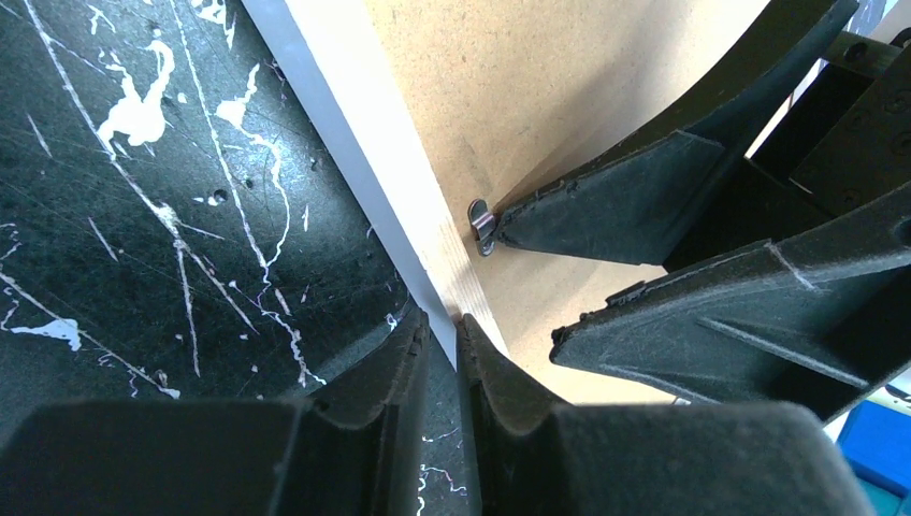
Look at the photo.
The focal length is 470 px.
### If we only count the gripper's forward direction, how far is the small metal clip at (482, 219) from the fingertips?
0.027 meters

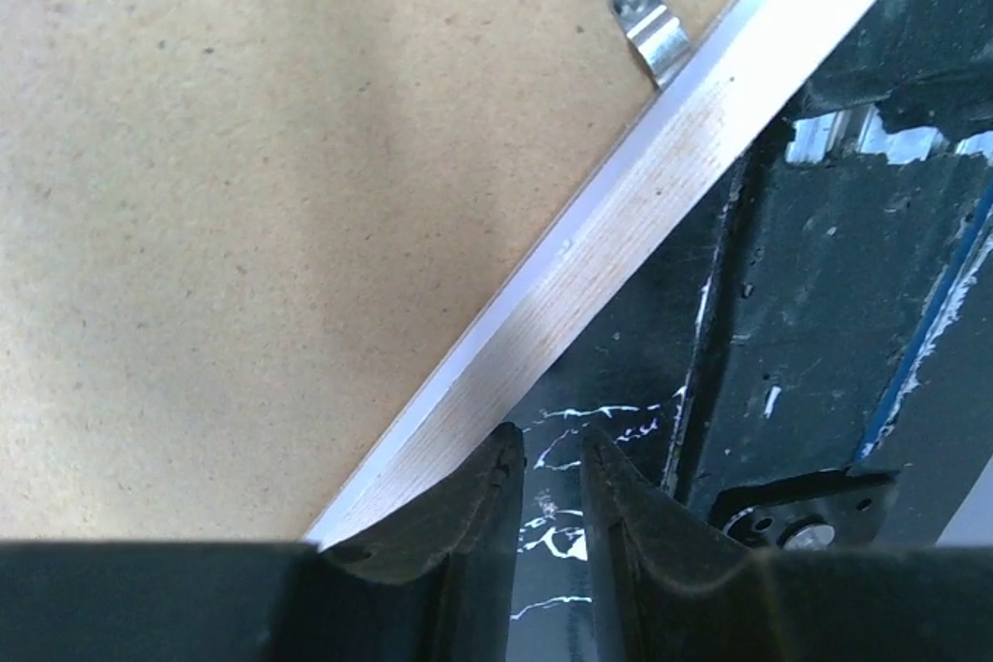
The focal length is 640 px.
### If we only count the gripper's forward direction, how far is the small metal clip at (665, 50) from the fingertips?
0.041 meters

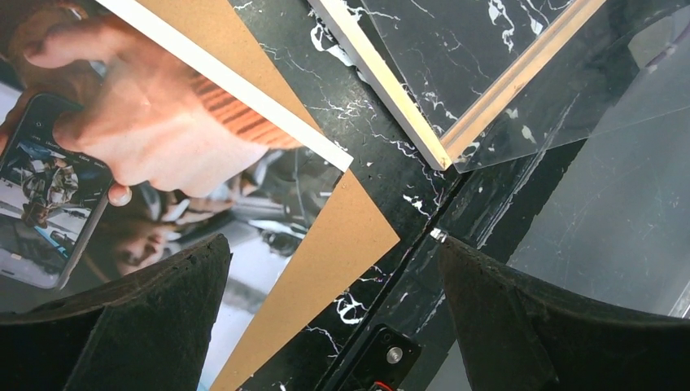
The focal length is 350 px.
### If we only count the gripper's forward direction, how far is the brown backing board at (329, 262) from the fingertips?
0.092 meters

